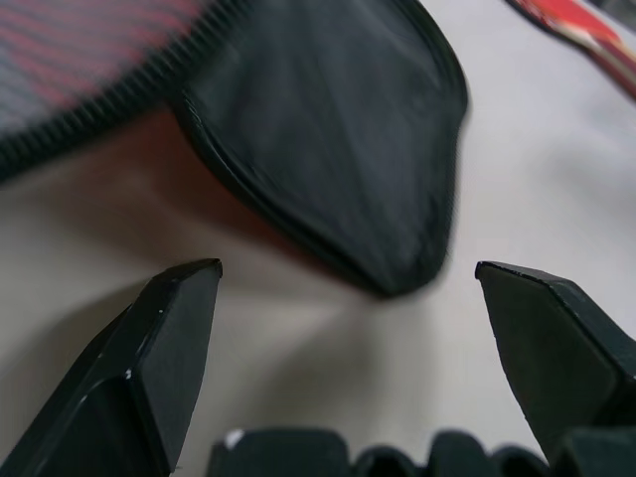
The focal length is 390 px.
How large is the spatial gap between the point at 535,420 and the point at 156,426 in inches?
2.82

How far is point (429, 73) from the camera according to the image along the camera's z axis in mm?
231

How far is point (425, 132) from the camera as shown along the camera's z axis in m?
0.20

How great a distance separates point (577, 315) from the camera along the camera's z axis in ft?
0.22

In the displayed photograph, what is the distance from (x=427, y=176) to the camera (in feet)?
0.58

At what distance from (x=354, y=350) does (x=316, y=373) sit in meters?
0.01

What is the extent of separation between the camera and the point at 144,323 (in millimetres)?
66

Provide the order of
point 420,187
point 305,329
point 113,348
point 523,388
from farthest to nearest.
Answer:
point 420,187 → point 305,329 → point 523,388 → point 113,348

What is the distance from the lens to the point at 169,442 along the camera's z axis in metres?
0.07

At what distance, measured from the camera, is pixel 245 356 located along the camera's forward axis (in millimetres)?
105

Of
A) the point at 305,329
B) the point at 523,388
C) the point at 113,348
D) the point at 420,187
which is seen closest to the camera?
the point at 113,348

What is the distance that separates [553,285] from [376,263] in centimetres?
6.6

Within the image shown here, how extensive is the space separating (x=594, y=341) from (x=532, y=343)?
1.7 centimetres

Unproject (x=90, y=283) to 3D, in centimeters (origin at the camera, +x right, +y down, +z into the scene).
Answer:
(-5.9, 1.1, 10.0)

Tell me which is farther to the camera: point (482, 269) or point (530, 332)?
point (482, 269)

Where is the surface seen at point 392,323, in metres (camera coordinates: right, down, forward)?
(0.024, 0.027, 0.128)

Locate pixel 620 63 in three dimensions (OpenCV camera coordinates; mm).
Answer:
(295, -175, 376)

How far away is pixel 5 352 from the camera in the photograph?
0.284 feet

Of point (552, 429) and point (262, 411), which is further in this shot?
point (262, 411)

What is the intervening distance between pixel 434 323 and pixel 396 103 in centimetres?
11.9

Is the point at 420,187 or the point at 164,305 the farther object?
the point at 420,187

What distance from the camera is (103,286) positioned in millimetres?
100
